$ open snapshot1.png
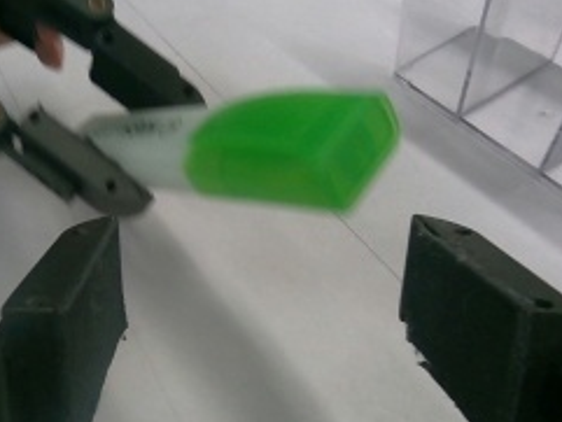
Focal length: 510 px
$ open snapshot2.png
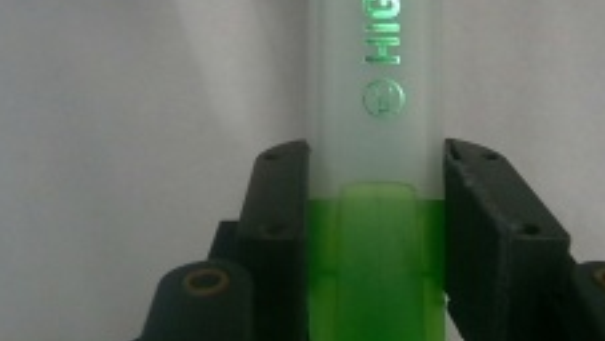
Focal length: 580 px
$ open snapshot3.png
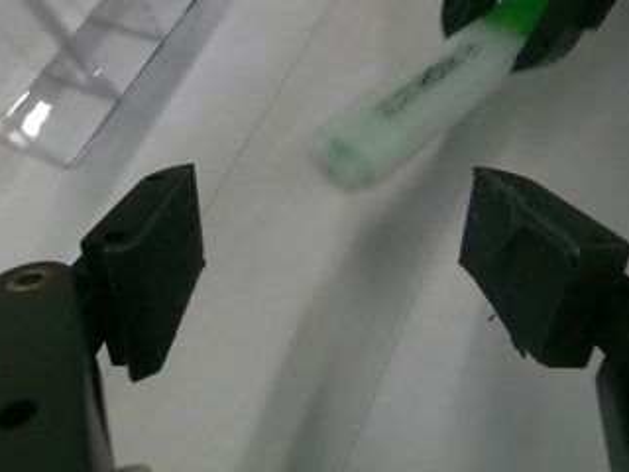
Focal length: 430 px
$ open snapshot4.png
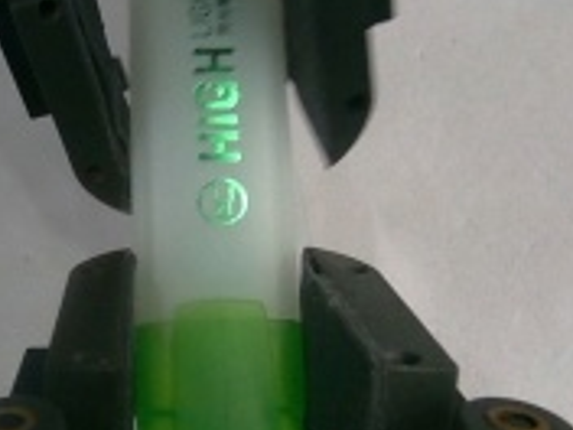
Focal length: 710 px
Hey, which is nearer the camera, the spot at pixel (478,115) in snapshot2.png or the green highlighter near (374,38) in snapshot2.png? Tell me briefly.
It looks like the green highlighter near (374,38) in snapshot2.png is nearer.

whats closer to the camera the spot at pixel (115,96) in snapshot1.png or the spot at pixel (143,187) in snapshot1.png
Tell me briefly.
The spot at pixel (143,187) in snapshot1.png is in front.

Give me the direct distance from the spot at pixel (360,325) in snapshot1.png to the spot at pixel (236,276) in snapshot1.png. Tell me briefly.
4.9 cm

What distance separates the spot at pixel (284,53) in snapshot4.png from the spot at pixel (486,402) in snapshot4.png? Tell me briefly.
They're about 4.7 cm apart.

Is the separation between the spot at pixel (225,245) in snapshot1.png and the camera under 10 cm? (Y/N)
N

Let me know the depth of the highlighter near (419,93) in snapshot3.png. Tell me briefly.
The camera is 13.1 cm from the highlighter near (419,93) in snapshot3.png.

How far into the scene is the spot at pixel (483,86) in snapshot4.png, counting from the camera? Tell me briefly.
Maybe 15.9 cm.

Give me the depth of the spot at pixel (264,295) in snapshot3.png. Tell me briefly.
16.3 cm from the camera.

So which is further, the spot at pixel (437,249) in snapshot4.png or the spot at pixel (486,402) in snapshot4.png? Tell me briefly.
Probably the spot at pixel (437,249) in snapshot4.png.

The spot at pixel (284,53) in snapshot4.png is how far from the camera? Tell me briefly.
9.1 cm from the camera.

